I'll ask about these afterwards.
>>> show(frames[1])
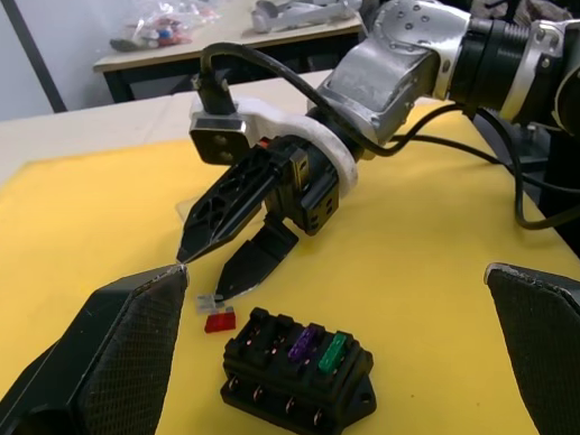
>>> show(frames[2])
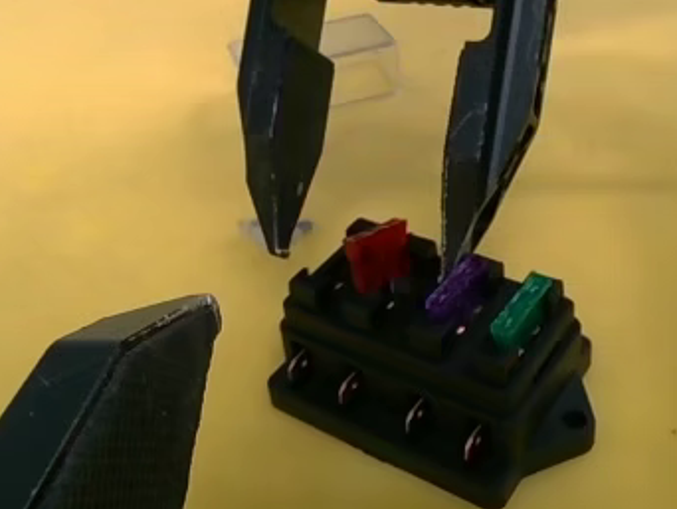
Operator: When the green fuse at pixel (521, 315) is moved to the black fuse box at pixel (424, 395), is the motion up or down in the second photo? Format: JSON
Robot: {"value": "down"}
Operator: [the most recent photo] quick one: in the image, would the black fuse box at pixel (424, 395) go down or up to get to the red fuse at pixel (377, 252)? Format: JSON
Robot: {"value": "up"}
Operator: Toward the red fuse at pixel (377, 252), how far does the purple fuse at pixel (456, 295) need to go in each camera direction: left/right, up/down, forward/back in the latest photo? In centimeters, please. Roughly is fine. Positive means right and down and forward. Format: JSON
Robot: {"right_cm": -2, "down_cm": -1, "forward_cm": 1}
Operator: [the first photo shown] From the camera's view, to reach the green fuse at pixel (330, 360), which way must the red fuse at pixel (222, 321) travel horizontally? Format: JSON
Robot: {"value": "right"}
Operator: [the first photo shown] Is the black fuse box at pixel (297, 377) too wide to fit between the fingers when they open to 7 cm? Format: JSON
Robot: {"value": false}
